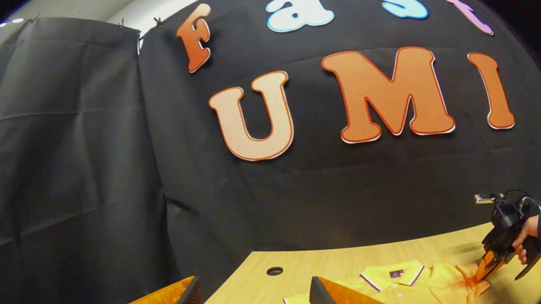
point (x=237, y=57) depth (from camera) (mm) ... 736
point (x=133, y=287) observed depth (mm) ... 486
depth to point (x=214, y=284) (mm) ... 715
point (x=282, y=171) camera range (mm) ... 710
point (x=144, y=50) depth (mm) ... 830
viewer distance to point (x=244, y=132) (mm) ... 748
